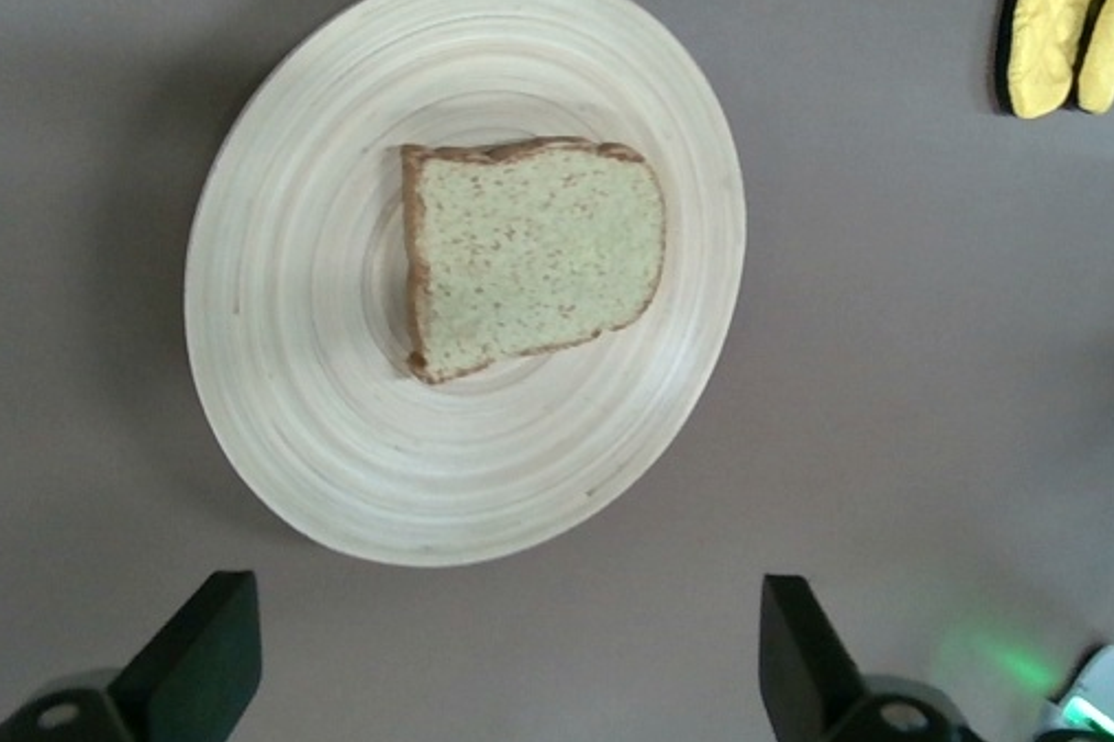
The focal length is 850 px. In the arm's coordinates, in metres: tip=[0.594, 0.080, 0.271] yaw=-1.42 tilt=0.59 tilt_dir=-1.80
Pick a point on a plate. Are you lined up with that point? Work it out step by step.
Plate: at (392, 468)
Spot straight below the gripper: (240, 315)
Offset right in the image ≈ 0.065 m
Offset up in the image ≈ -0.098 m
Image right, in the arm's axes = (cos(yaw), sin(yaw)) = (cos(-1.42), sin(-1.42)) = (0.150, -0.989)
Image up, in the arm's axes = (-sin(yaw), cos(yaw)) = (0.989, 0.150)
Move = offset right × image right + offset up × image up = 0.065 × (0.150, -0.989) + (-0.098) × (0.989, 0.150) = (-0.087, -0.079) m
Goal = tip + move = (0.594, 0.080) + (-0.087, -0.079) = (0.507, 0.001) m
Distance to move = √((-0.087)² + (-0.079)²) = 0.118 m
Lined up (within 0.02 m)? 0.118 ≥ 0.02, so no
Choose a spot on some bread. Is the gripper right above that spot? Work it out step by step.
Bread: at (535, 238)
Spot straight below the gripper: (240, 315)
Offset right in the image ≈ 0.146 m
Offset up in the image ≈ 0.013 m
Image right, in the arm's axes = (cos(yaw), sin(yaw)) = (cos(-1.42), sin(-1.42)) = (0.150, -0.989)
Image up, in the arm's axes = (-sin(yaw), cos(yaw)) = (0.989, 0.150)
Move = offset right × image right + offset up × image up = 0.146 × (0.150, -0.989) + 0.013 × (0.989, 0.150) = (0.035, -0.142) m
Goal = tip + move = (0.594, 0.080) + (0.035, -0.142) = (0.629, -0.062) m
Distance to move = √(0.035² + (-0.142)²) = 0.146 m
Lined up (within 0.02 m)? 0.146 ≥ 0.02, so no
